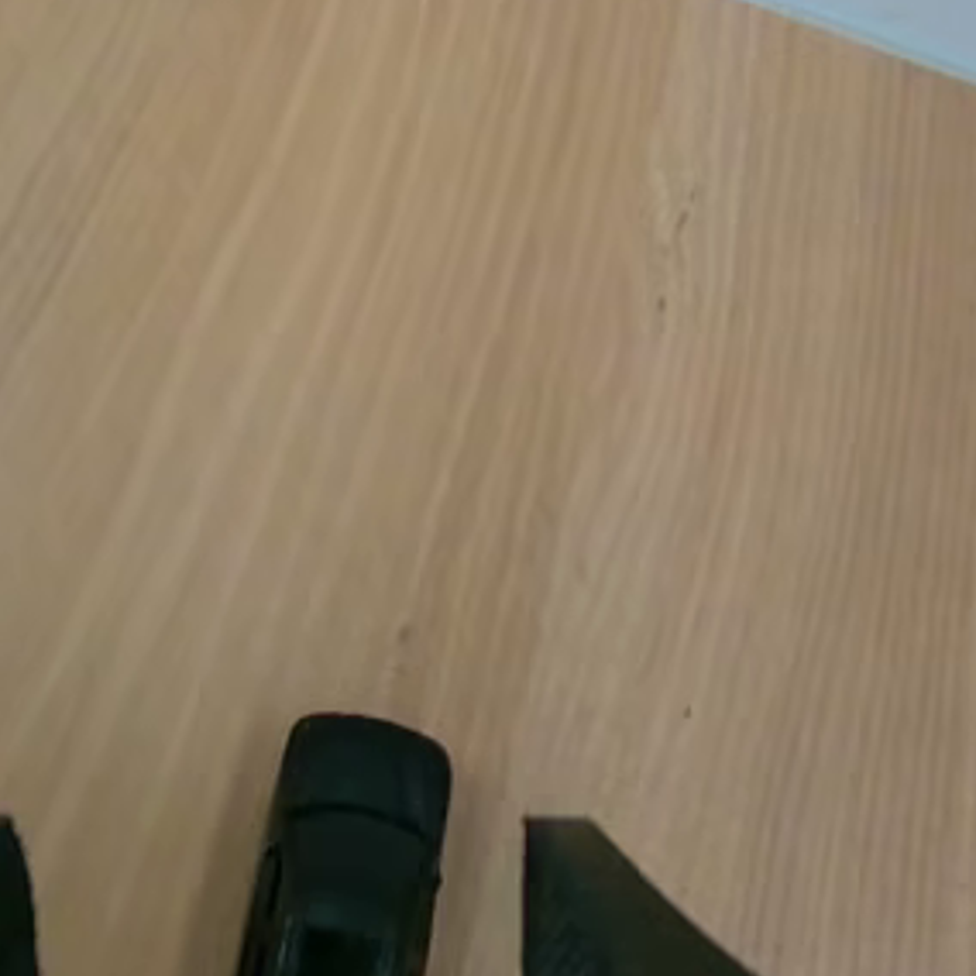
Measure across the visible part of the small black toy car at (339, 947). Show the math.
Actual span: about 2.6 cm
Edge pixels: (246, 929), (425, 965)
Apparent span = sqrt((425 - 246)^2 + (965 - 929)^2) = 183 px
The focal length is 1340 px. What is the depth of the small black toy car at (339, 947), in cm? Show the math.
Depth = focal length * actual span / apparent span = 1340 * 2.6 / 183 = 19.0 cm
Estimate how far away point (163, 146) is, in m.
0.268
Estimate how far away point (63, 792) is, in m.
0.211
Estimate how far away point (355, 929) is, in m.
0.189
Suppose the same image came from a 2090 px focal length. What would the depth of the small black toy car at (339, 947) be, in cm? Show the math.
Depth = focal length * actual span / apparent span = 2090 * 2.6 / 183 = 29.7 cm
